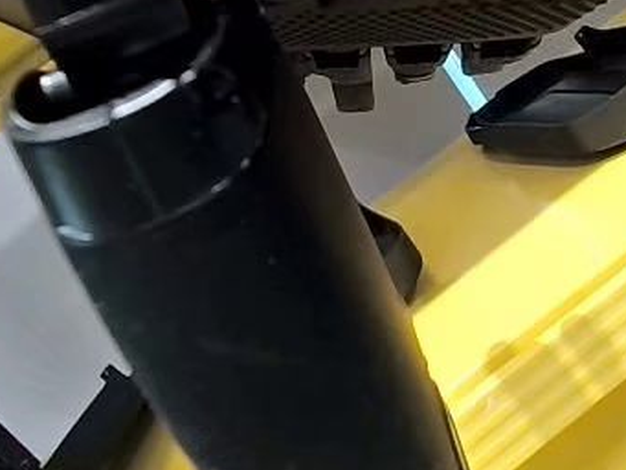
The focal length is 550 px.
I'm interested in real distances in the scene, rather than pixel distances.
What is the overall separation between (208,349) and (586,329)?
0.863 feet

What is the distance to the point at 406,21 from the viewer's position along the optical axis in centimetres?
6.6

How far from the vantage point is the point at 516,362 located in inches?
11.23

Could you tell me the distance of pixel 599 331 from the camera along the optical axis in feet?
0.919

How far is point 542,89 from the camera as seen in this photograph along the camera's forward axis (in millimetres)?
536

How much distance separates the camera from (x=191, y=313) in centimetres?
6.5

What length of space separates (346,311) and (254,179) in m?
0.021

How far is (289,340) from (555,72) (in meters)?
0.543

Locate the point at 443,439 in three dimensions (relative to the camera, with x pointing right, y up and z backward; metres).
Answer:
(0.021, -0.033, -0.092)

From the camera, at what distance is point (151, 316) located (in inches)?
2.59

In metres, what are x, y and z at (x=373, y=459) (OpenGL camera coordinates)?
(0.009, -0.031, -0.080)

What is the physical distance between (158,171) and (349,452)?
0.150 ft

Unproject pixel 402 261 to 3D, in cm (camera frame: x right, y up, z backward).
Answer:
(6.6, -1.9, -40.8)

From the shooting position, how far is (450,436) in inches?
3.81

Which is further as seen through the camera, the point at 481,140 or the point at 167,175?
the point at 481,140

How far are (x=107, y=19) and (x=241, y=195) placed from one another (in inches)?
0.87

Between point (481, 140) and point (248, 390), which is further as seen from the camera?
point (481, 140)

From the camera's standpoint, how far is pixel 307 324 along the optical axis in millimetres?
68

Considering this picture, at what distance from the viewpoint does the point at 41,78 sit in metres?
0.061

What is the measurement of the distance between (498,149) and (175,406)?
49.1 centimetres
